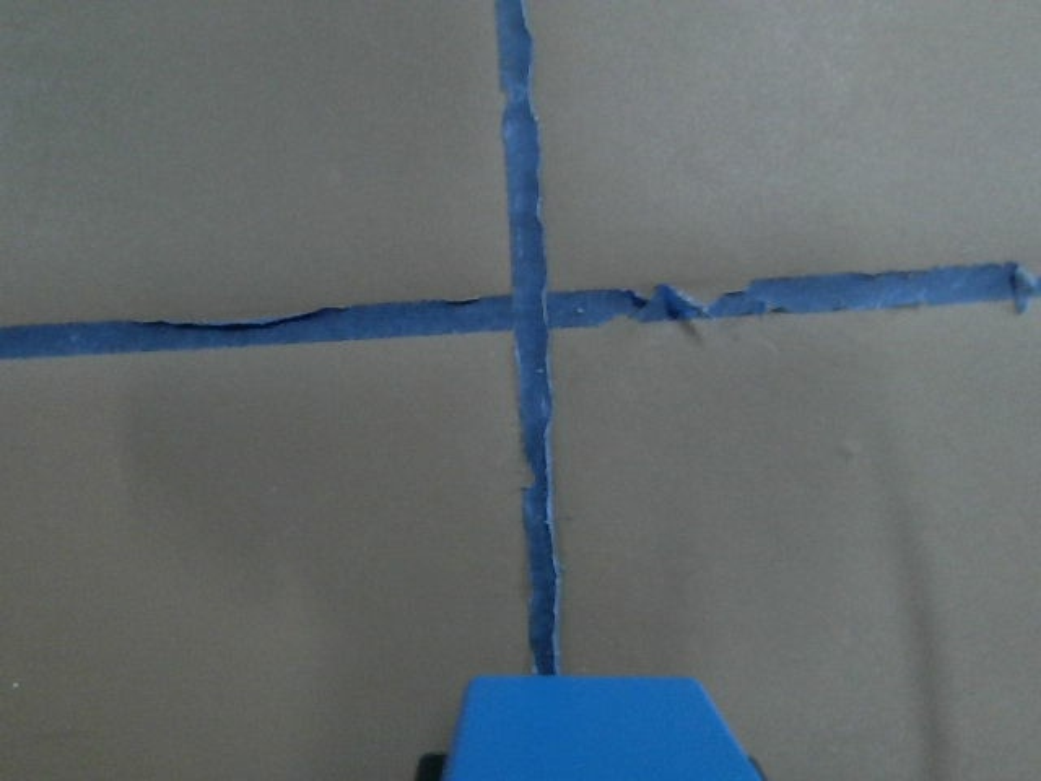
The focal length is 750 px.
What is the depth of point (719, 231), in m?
0.20
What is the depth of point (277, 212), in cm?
21.7
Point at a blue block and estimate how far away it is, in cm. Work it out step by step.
Location: (537, 728)
Endpoints: (457, 728), (727, 728)
Apparent size = 727 - 457 = 270 px
True size: about 4.6 cm
Distance = focal length * true size / apparent size = 750 * 4.6 / 270 = 12.8 cm
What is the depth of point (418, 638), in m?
0.21
